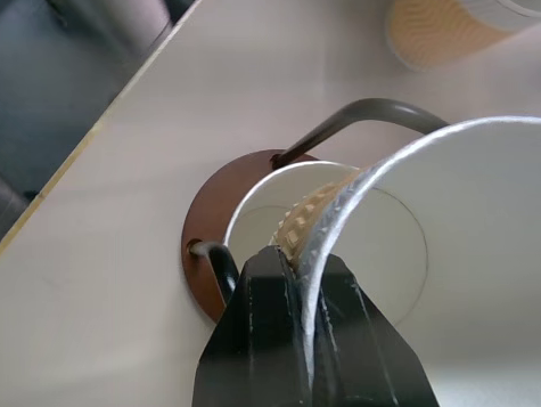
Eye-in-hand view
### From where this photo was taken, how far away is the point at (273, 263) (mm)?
76

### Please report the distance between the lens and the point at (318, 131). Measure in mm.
204

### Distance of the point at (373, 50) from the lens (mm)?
288

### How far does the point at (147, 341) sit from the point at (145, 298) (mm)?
22

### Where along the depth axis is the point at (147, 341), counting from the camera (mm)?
221

